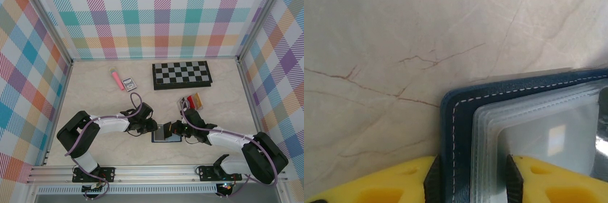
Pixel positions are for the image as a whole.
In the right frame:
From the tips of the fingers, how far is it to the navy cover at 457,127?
~1.8 centimetres
